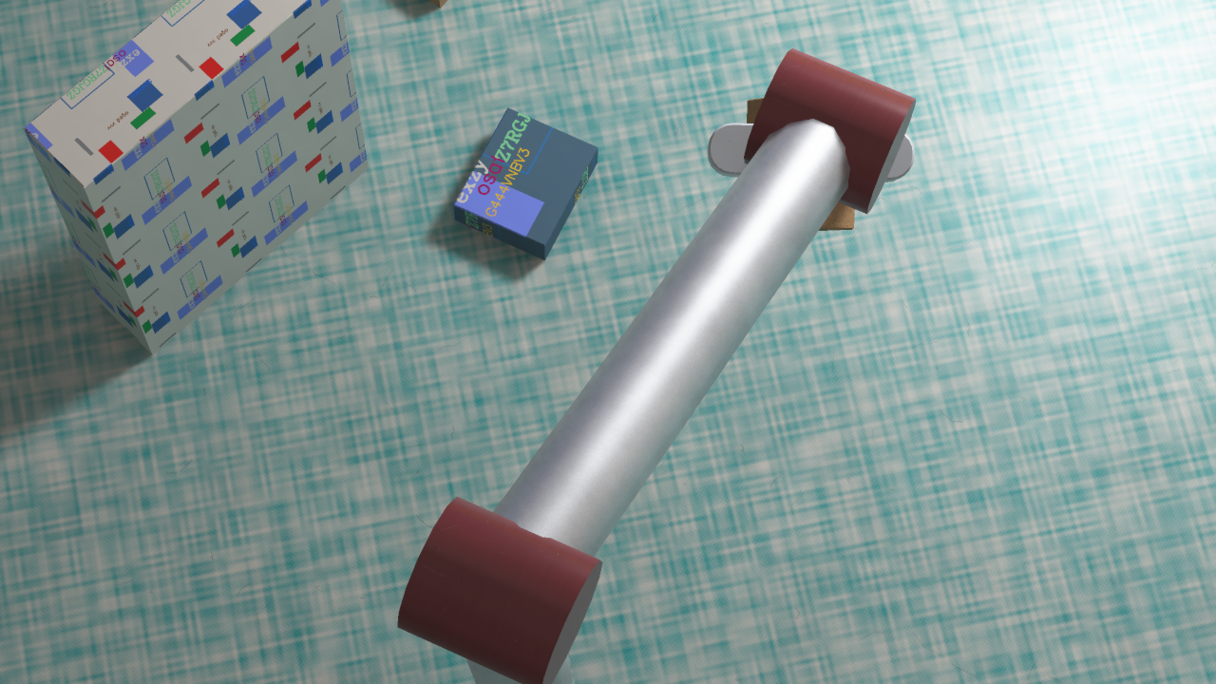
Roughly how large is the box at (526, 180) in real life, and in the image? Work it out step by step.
Real size: about 8.8 cm
Edge pixels: (496, 237), (555, 128)
Size in the image = sqrt((555 - 496)^2 + (237 - 128)^2) = 124 px
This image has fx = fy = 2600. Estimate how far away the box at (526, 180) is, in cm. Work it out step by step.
Depth = focal length * real size / size in the image = 2600 * 8.8 / 124 = 184.5 cm
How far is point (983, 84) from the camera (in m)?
1.86
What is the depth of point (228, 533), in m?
1.73
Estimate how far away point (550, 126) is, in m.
1.82
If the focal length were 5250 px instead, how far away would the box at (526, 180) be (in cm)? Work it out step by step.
Depth = focal length * real size / size in the image = 5250 * 8.8 / 124 = 372.6 cm
